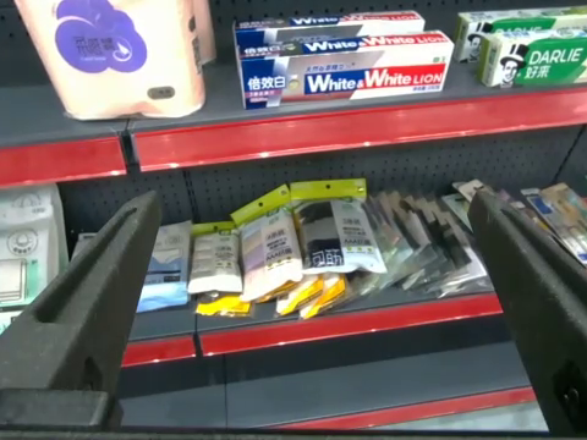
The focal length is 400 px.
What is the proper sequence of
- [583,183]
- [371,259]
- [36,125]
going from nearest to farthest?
[36,125], [371,259], [583,183]

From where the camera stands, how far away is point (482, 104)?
0.444m

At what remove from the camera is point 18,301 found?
0.681 meters

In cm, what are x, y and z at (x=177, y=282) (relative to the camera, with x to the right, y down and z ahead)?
(-20.9, 11.3, 71.8)

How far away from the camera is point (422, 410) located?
0.934 meters

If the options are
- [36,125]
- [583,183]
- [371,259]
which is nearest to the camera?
[36,125]

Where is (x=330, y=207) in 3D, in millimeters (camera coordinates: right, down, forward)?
(69, -24, 767)

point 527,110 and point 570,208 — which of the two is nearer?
point 527,110

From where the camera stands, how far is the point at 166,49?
0.376 meters

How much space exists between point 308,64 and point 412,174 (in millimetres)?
531

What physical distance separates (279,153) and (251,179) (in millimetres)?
391

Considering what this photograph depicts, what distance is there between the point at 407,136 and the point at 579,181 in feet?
2.487

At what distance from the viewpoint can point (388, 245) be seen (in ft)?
2.449

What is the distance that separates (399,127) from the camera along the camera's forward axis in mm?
441

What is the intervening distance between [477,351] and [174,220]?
79.8 cm

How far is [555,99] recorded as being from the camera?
0.454 metres

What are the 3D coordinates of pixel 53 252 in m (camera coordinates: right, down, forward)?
(-0.435, 0.059, 0.712)

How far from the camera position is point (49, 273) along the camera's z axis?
69.8 cm

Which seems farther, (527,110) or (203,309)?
(203,309)

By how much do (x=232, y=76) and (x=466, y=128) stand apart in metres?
0.280

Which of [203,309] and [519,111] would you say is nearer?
[519,111]

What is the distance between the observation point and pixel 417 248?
745 mm

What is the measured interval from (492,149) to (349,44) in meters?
0.596
